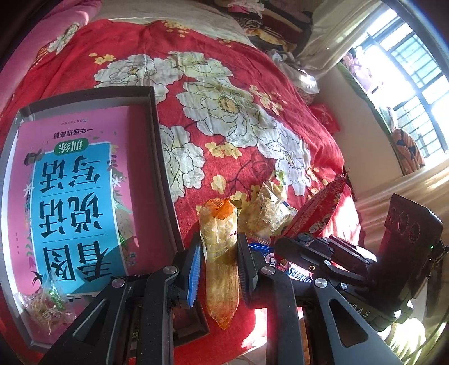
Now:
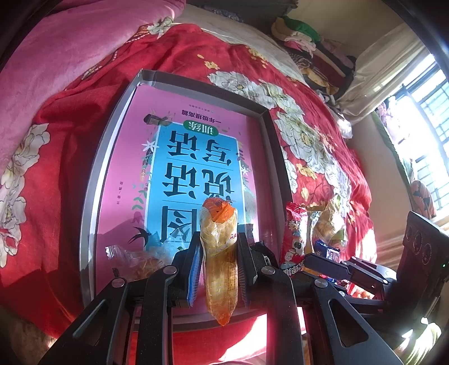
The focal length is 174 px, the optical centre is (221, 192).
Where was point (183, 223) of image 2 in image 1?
[60, 261]
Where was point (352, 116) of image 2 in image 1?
[315, 71]
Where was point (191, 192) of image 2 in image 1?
[60, 228]
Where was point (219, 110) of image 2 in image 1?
[93, 114]
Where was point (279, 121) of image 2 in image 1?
[183, 95]
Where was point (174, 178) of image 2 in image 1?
[46, 217]
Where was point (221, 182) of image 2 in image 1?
[87, 206]
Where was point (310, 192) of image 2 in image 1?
[229, 179]
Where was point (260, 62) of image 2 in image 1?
[177, 32]
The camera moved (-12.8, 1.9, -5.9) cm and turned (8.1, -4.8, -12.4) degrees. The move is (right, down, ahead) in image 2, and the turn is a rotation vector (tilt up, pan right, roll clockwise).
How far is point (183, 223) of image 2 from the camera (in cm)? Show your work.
Match in image 1: (60, 261)
Lens distortion: too large to triangulate
Estimated depth ~ 17.1 cm
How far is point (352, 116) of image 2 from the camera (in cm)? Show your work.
Match in image 1: (315, 71)
Lens distortion: too large to triangulate
Estimated depth ~ 124.1 cm
